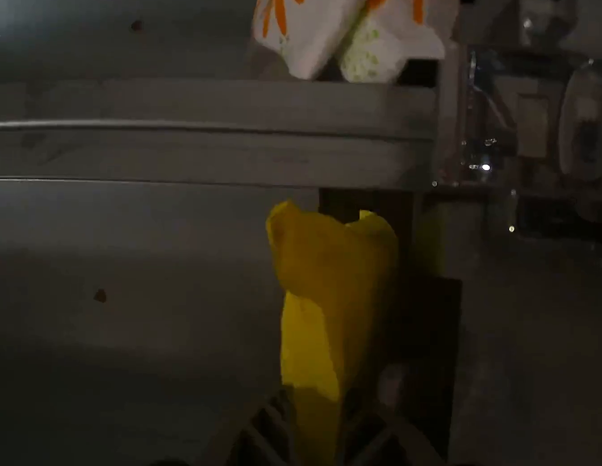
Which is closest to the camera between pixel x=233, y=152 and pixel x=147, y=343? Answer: pixel x=233, y=152
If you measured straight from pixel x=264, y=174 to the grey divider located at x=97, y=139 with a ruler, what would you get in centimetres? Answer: 4.3cm
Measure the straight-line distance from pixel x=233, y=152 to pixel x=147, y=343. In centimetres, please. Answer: 11.6cm
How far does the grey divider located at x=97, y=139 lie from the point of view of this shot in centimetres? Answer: 10.8cm
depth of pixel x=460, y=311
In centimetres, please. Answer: 9.1cm
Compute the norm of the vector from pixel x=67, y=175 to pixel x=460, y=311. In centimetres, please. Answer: 10.1cm
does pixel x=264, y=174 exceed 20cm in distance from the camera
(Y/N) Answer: N
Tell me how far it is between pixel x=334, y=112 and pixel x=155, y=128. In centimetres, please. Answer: 4.3cm
